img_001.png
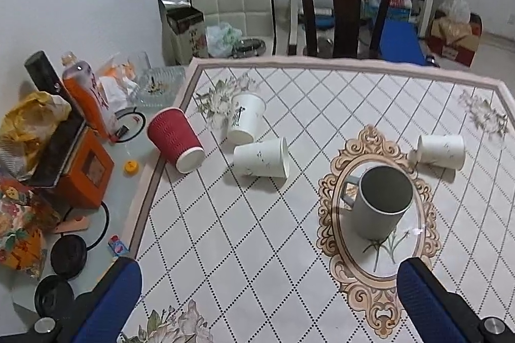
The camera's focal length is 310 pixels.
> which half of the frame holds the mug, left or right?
Right
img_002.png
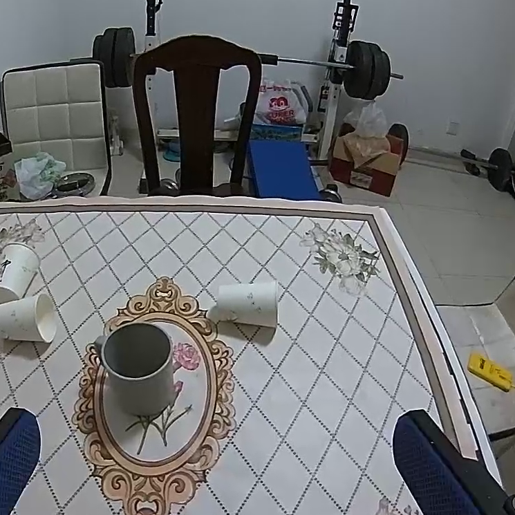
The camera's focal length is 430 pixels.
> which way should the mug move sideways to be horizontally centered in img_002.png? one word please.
Right
